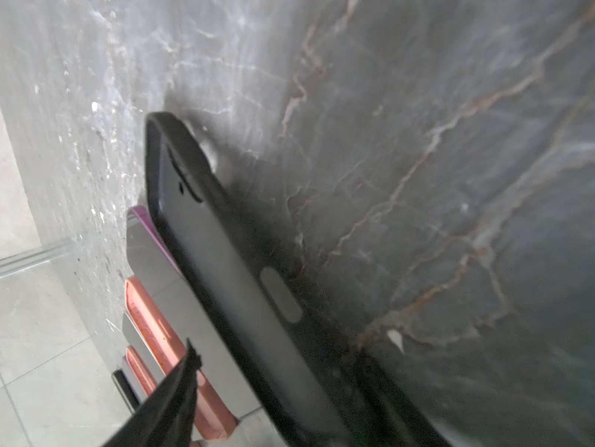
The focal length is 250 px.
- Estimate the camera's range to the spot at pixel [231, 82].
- 9.2 centimeters
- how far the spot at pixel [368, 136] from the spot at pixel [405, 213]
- 2.3 centimeters
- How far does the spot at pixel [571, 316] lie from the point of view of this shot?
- 5.9 centimeters
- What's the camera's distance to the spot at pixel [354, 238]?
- 8.4 centimeters
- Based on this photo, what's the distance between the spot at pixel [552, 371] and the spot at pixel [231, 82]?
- 12.2 centimeters
